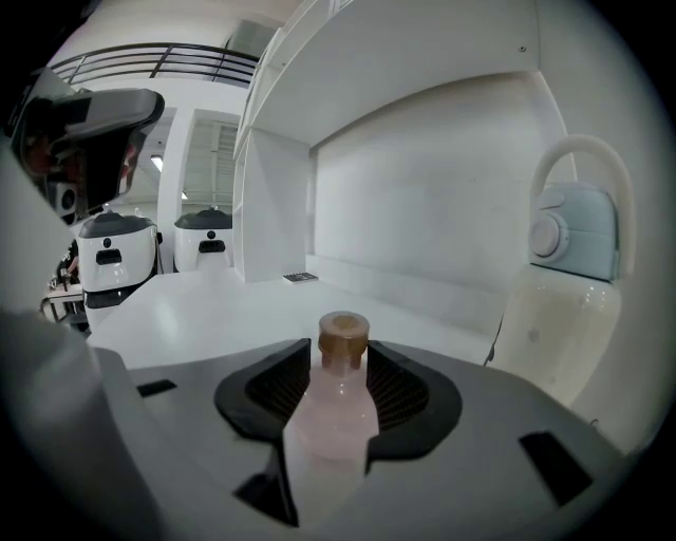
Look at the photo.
In this image, the depth of the spot at (465, 300) is roughly 241 mm.
The z-distance from the camera to the spot at (475, 332) is 221 mm.
The spot at (203, 218) is at a depth of 810 mm.
Along the optical axis, the spot at (401, 213) is offset behind the spot at (340, 374) by 256 mm.
The spot at (401, 332) is at a depth of 252 mm.
The distance from the spot at (475, 332) to the spot at (401, 332) is 140 mm.
The spot at (259, 187) sits 445 mm from the camera.
Measured in 3D, the distance from the spot at (465, 300) to the spot at (259, 187) is 607 mm.
